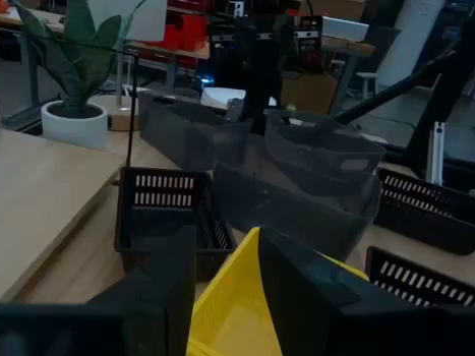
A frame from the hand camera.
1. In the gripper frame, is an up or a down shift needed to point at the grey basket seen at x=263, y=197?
It's down.
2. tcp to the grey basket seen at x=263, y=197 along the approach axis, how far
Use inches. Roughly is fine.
11 inches.
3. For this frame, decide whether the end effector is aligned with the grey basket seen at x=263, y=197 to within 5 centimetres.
No.
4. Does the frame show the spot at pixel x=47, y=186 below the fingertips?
No.
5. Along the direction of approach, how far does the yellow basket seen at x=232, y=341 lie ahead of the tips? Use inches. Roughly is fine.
5 inches.
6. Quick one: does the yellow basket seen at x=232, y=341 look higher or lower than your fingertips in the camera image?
In the camera image, the yellow basket seen at x=232, y=341 appears lower than the fingertips.
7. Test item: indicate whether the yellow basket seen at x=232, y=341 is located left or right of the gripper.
Right.
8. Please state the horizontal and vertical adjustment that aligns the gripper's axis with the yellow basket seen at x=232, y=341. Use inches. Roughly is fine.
Right by 1 inch; down by 7 inches.
